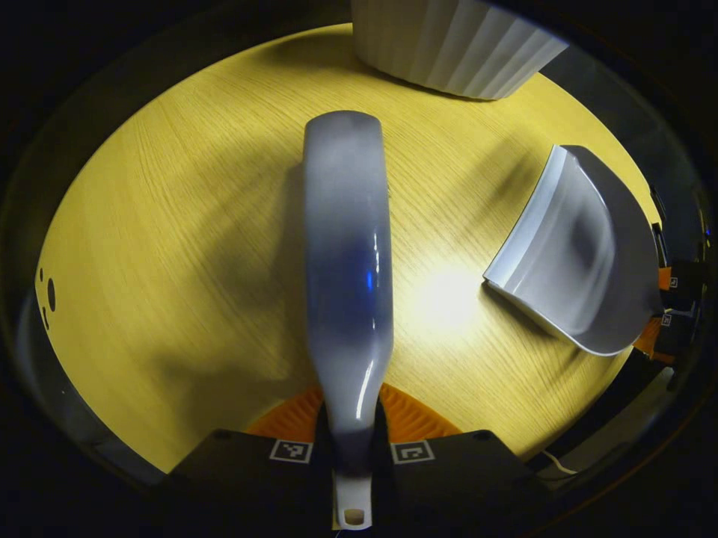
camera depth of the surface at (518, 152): 17 cm
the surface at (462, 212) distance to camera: 16 cm
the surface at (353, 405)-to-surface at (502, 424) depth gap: 8 cm
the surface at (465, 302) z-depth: 16 cm
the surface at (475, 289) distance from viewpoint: 16 cm
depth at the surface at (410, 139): 16 cm
